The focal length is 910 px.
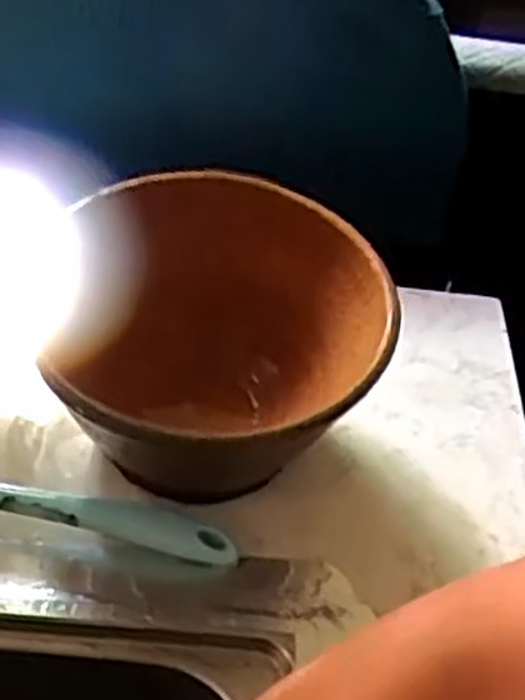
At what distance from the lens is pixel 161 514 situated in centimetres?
52.0

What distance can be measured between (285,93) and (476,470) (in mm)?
340

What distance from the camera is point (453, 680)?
317mm

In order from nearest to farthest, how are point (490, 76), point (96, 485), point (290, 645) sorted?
1. point (290, 645)
2. point (96, 485)
3. point (490, 76)

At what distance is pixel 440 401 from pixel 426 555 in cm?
12.7

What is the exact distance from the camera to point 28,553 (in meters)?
0.515

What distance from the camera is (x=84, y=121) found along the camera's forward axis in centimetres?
78.0

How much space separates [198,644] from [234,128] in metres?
0.453

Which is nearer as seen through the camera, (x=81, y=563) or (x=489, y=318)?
(x=81, y=563)

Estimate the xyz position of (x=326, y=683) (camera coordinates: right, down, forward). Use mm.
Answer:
(25, 127, 340)

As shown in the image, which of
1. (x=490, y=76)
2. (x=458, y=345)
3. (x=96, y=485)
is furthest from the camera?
(x=490, y=76)

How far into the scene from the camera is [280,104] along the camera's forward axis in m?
0.757

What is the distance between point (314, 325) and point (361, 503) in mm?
117

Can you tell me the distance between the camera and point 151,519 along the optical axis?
517 millimetres

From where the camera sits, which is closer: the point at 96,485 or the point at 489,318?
the point at 96,485

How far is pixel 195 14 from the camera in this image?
0.703m

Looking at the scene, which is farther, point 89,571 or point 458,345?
point 458,345

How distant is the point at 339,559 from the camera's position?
535 mm

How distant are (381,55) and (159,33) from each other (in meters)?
0.168

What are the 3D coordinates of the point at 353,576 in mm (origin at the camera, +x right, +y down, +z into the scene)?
(53, 133, 527)

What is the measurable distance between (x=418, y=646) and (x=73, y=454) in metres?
0.297

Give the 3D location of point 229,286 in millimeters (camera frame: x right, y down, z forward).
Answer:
(-22, -40, 601)

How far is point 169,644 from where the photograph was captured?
49.2cm
